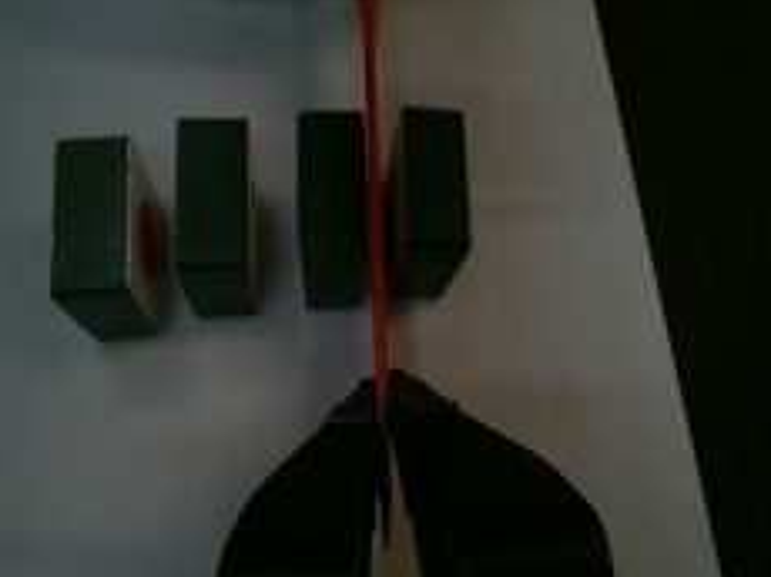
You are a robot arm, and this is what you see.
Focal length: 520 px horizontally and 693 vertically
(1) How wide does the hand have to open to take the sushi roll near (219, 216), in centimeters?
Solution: 2.0 cm
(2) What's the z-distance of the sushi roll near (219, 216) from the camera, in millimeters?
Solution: 137 mm
